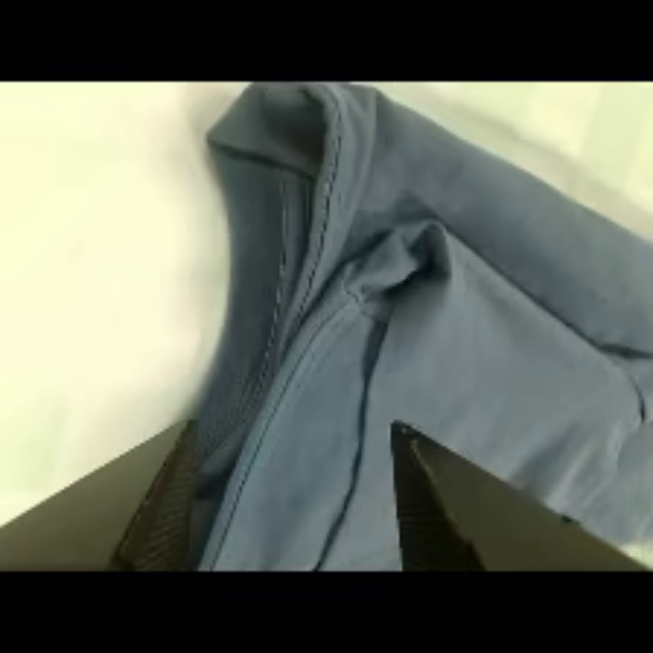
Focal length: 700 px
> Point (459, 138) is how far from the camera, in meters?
0.266 meters.
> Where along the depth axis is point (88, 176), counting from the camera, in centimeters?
20.7 centimeters.
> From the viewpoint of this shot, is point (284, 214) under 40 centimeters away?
Yep.
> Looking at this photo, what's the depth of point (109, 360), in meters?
0.229 meters.
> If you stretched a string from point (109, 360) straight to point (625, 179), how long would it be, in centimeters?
25.4 centimeters.
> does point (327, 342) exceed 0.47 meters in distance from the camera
Nope.
